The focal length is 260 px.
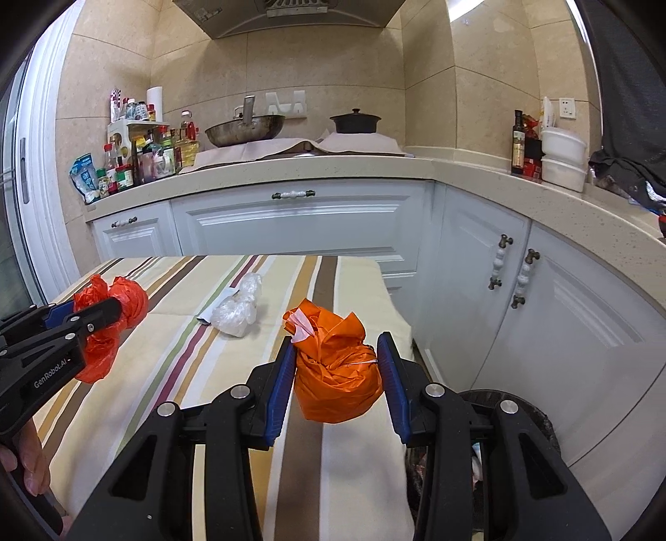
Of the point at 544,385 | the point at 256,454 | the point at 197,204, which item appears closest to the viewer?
the point at 256,454

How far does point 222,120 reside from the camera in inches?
38.17

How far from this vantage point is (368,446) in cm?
16.5

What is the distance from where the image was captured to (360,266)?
439 mm

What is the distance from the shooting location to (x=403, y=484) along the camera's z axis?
0.133m

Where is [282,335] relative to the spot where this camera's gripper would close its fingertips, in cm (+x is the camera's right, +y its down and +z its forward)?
(-6.3, 2.7, 15.4)

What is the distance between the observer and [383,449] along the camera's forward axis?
6.36 inches

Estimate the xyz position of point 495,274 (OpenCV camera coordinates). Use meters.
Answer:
(0.310, -0.011, 0.428)

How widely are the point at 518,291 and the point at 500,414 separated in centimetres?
41.5

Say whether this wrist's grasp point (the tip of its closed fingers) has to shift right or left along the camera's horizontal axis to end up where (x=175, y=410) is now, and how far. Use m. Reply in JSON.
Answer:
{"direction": "left", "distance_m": 0.051}

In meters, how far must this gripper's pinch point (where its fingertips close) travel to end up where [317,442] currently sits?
0.099

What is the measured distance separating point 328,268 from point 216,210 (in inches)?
17.57

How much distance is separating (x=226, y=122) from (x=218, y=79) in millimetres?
511

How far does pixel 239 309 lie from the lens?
27.4cm

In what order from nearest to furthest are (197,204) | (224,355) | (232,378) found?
(232,378) → (224,355) → (197,204)

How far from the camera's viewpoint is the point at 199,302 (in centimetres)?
34.3

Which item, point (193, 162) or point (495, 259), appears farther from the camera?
point (193, 162)

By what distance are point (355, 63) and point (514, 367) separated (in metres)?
1.341

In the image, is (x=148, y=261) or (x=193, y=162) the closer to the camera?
(x=148, y=261)

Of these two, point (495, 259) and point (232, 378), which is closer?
point (232, 378)

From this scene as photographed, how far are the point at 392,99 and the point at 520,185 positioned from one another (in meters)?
0.996

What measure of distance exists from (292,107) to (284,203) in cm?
61.7

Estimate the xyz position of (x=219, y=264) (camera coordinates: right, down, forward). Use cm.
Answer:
(-22.7, -3.1, 46.2)

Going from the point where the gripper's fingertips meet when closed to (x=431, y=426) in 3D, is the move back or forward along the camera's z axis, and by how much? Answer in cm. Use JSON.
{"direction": "back", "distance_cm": 6.7}

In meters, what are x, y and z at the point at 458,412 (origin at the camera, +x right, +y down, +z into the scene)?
(0.036, 0.039, 0.063)

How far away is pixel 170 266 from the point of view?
46.2cm

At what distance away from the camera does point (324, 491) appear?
13.2cm
